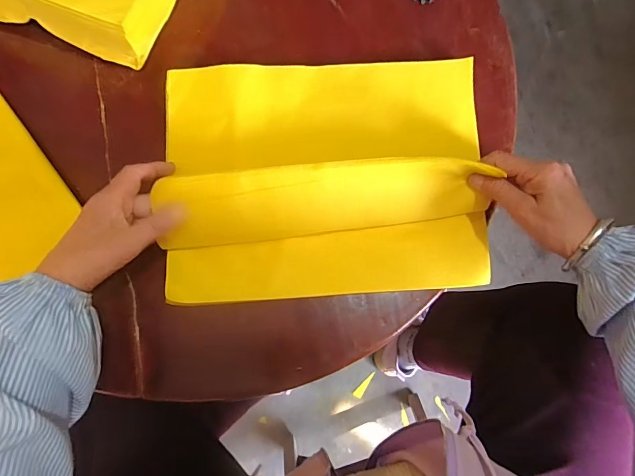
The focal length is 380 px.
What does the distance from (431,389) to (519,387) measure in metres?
0.500

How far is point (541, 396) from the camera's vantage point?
0.409 metres

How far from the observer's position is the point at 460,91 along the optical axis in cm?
45.0

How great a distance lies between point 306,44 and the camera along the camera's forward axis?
492 millimetres

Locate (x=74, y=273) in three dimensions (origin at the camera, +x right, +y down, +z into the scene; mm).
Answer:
(-198, 29, 308)

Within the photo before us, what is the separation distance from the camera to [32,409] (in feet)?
0.890

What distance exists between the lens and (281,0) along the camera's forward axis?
19.32 inches

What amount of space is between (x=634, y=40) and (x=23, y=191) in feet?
4.873

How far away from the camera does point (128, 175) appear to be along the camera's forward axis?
0.366 meters

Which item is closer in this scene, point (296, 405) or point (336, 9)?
point (336, 9)

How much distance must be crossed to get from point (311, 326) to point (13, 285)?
0.267 m

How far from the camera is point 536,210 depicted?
0.352 metres

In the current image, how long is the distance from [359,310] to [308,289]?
0.064 metres

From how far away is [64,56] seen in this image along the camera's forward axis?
0.458m

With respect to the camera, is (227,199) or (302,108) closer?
(227,199)

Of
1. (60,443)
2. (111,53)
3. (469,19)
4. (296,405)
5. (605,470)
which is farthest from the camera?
(296,405)

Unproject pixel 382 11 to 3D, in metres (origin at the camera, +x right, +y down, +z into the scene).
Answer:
(0.083, -0.288, 0.481)

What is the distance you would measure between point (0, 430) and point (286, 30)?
1.627ft

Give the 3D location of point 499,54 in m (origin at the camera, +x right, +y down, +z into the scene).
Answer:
(0.229, -0.231, 0.476)

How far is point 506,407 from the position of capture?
0.439m

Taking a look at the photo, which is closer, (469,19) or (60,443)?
(60,443)

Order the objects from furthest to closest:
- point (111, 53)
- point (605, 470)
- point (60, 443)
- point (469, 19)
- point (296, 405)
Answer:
point (296, 405) → point (469, 19) → point (111, 53) → point (605, 470) → point (60, 443)

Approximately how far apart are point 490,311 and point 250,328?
0.991 feet
